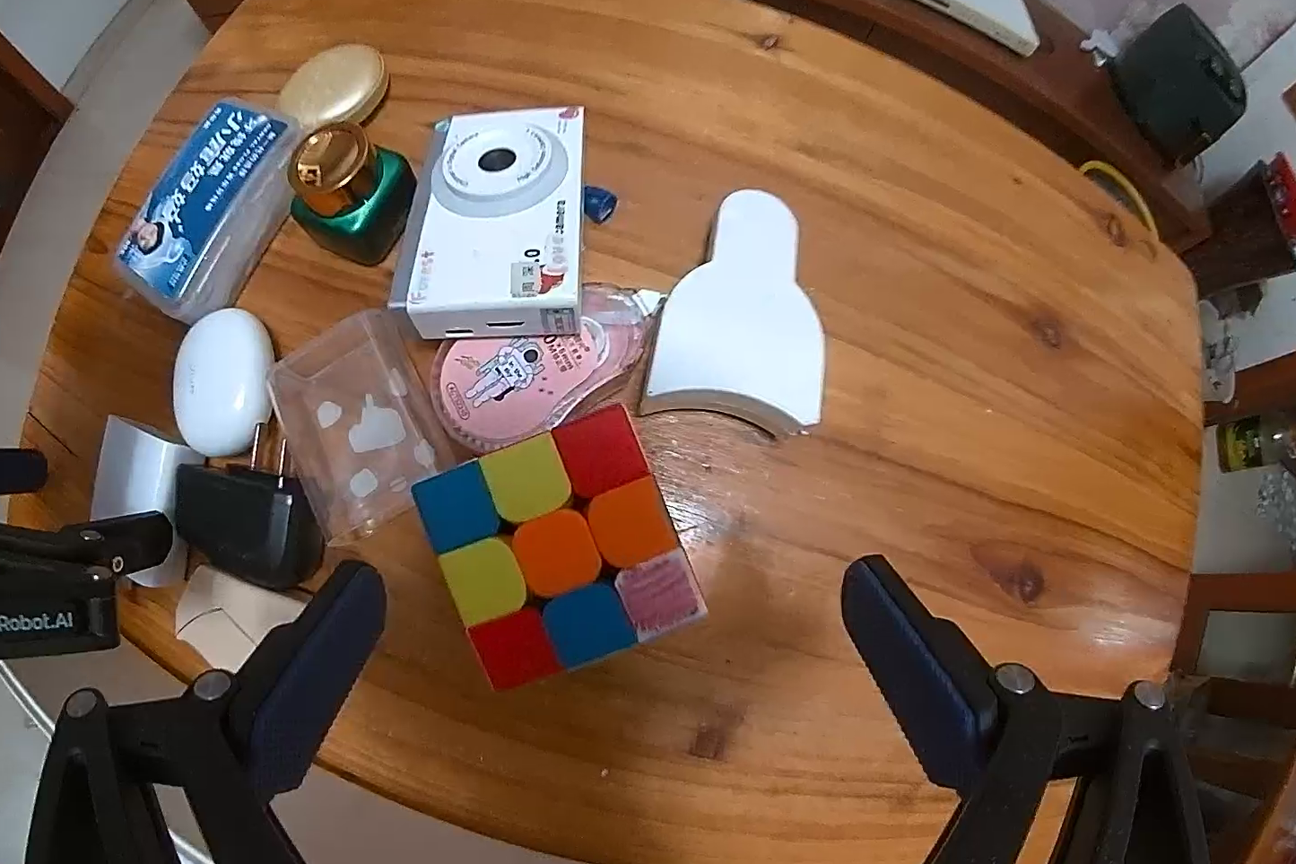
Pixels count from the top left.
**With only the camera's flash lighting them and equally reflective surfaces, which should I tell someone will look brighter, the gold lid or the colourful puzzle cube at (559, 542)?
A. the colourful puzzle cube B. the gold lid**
A

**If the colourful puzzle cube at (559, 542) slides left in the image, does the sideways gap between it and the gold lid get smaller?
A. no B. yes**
B

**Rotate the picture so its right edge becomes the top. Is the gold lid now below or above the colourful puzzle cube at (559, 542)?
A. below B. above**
A

